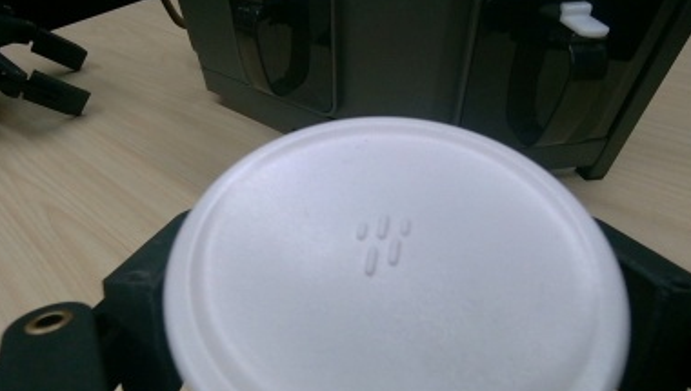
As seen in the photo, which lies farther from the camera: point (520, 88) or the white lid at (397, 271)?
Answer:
point (520, 88)
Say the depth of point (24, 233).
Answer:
227mm
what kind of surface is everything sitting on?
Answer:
it's a light wood-grain tabletop.
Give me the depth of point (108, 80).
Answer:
367mm
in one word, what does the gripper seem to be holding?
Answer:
lid
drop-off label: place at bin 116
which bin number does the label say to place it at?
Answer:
the label says bin 116.
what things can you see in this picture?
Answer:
there's a round white lid-like thing, a dark boxy object with black handle-like parts and a small white piece on it, and some black parts off to the left.
